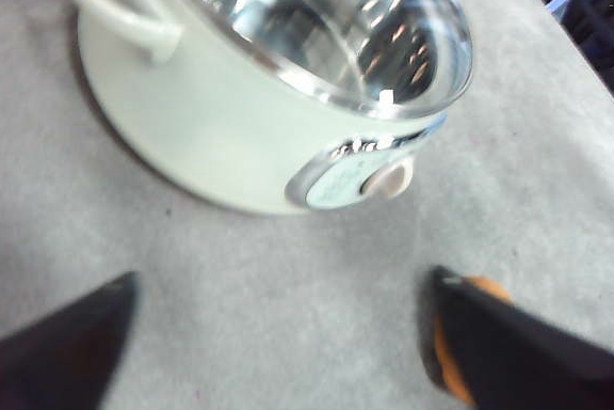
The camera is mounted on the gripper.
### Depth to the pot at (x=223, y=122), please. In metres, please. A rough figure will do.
0.25

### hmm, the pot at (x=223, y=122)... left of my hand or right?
left

